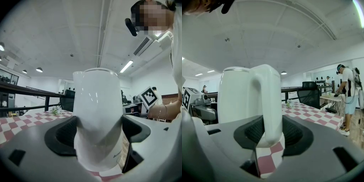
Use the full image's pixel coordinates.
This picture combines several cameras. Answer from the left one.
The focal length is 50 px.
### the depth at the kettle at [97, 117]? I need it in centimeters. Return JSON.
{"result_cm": 6.8}

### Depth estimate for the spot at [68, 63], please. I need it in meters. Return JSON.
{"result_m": 3.929}

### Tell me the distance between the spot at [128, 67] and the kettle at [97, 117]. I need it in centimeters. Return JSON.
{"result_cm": 389.9}

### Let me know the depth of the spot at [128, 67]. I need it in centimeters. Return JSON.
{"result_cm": 274.8}

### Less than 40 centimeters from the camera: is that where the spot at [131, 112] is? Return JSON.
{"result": true}

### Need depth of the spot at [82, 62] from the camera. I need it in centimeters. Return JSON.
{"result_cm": 372.6}

